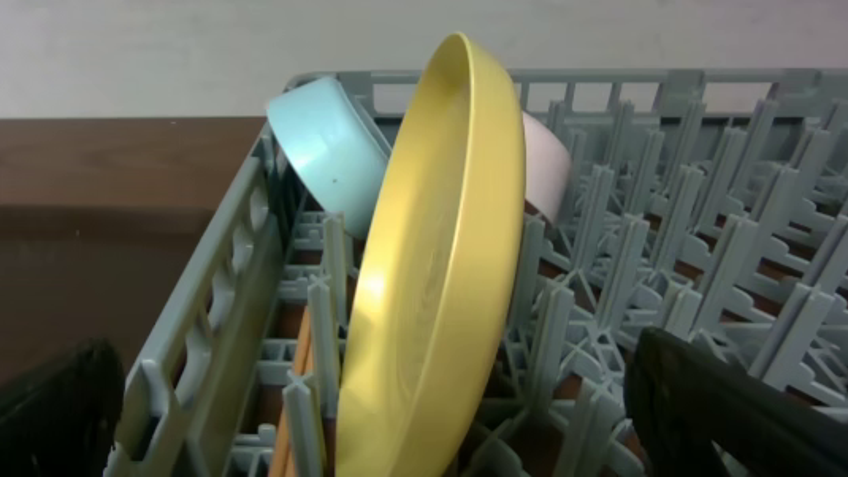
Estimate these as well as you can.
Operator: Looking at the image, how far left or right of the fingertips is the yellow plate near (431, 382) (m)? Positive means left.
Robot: -0.014
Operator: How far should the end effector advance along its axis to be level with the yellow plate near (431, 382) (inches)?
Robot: 0.4
